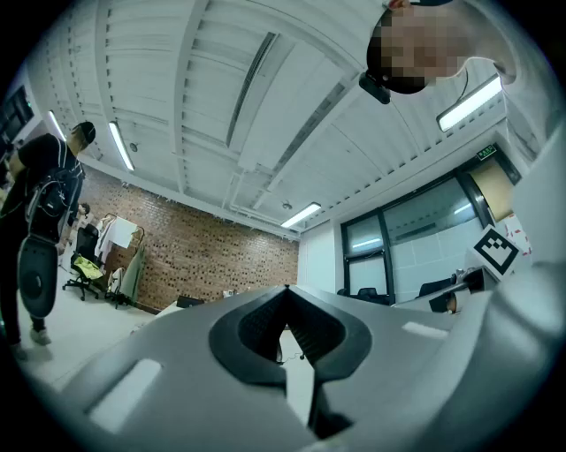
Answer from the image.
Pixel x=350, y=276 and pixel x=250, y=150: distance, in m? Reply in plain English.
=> distance from pixel x=350, y=276 to pixel x=250, y=150 is roughly 2.83m
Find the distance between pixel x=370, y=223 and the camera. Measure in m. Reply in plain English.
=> The image puts pixel x=370, y=223 at a depth of 2.46m.
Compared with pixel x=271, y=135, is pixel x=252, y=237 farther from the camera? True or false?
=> true
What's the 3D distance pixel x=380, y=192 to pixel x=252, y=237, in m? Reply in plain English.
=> Between pixel x=380, y=192 and pixel x=252, y=237, the distance is 2.88m.
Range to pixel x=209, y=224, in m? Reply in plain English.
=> The image puts pixel x=209, y=224 at a depth of 2.76m.
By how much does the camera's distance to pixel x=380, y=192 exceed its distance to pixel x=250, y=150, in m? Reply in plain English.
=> The offset in depth of pixel x=380, y=192 relative to pixel x=250, y=150 is 0.47m.
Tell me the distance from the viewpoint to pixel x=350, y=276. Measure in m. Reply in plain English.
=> The distance between the lens and pixel x=350, y=276 is 2.45m.
